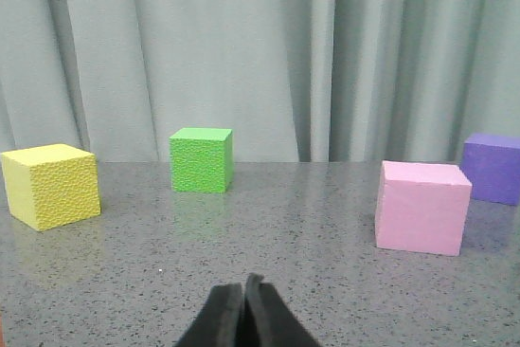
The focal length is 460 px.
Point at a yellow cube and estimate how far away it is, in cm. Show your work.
Location: (51, 185)
Endpoints: (6, 194), (98, 179)
Span in the image = √((98 - 6)² + (194 - 179)²) = 93 px
Actual span ≈ 8.5 cm
Distance from the camera = focal length · actual span / span in the image = 460 · 8.5 / 93 = 42.0 cm
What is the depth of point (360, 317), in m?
0.288
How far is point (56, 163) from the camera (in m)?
0.402
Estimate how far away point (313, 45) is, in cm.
60.6
